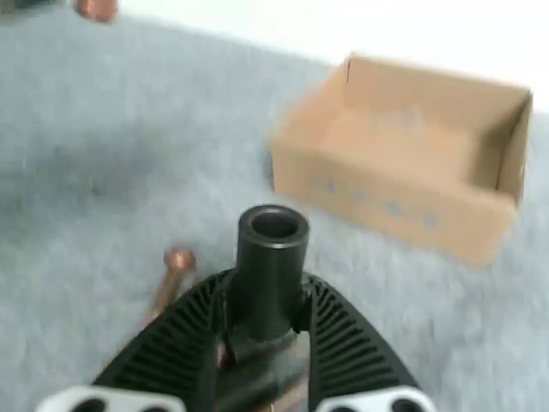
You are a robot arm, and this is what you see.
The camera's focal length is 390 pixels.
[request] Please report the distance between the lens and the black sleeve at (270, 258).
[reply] I'd say 10.1 centimeters.
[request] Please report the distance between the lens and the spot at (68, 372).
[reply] I'd say 19.9 centimeters.
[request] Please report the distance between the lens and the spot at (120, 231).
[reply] I'd say 26.7 centimeters.
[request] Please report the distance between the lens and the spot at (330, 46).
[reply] I'd say 44.8 centimeters.
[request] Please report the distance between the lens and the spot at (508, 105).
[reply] I'd say 31.0 centimeters.
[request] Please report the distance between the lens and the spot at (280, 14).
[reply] I'd say 45.7 centimeters.
